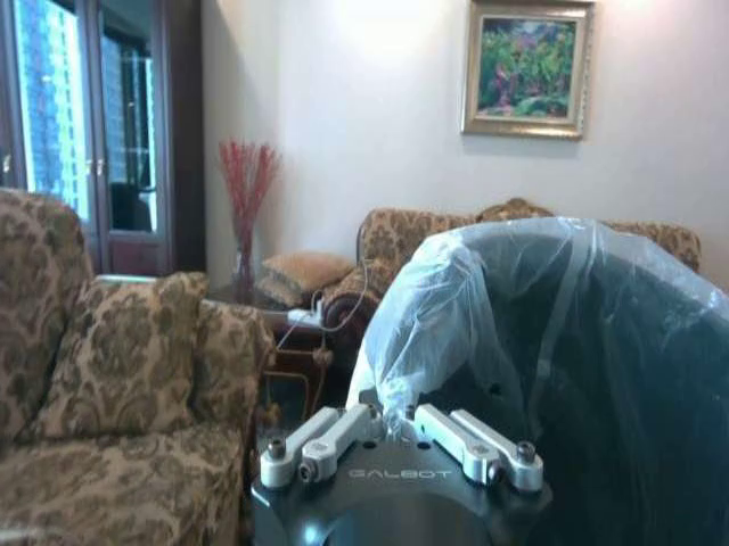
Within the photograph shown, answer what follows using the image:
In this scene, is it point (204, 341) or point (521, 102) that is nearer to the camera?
point (204, 341)

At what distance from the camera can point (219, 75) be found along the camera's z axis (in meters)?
2.550

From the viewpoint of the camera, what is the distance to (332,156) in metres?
2.542

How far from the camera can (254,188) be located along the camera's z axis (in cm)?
249.2

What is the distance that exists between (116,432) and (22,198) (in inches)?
25.23

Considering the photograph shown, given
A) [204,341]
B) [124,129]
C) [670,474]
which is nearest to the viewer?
[670,474]

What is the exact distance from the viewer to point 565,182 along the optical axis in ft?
8.145

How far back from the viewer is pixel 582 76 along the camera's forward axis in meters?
2.388

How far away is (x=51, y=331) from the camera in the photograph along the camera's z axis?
1.126m

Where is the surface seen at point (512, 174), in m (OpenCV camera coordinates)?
(0.952, -0.516, 2.498)

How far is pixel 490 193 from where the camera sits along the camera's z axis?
8.246 feet

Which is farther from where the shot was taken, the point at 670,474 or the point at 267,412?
the point at 267,412

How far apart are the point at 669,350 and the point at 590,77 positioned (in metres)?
2.714

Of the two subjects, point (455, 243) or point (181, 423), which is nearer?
point (455, 243)

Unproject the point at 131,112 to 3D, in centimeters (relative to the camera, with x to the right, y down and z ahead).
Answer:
(-146.9, -75.6, 225.4)

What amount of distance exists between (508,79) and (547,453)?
254.9 cm

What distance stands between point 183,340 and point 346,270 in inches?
45.28

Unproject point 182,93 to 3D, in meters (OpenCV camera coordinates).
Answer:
(-1.182, -0.861, 2.314)

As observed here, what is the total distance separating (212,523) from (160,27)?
2159 mm

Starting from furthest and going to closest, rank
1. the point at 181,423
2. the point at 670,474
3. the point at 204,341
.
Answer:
the point at 204,341 → the point at 181,423 → the point at 670,474

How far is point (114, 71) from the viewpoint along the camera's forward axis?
222.6cm

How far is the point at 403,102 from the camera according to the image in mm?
2495

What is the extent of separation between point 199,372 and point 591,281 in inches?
46.88
